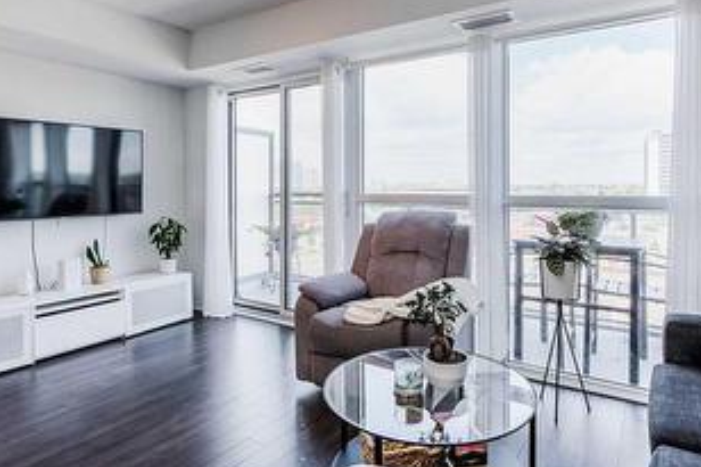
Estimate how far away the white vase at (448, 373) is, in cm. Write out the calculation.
Edges: (424, 371), (466, 371)
Physical size ≈ 16.6 cm
Size in pixels = 466 - 424 = 42 px
Focal length ≈ 480 px
Distance = focal length × physical size / size in pixels = 480 × 16.6 / 42 = 189.7 cm
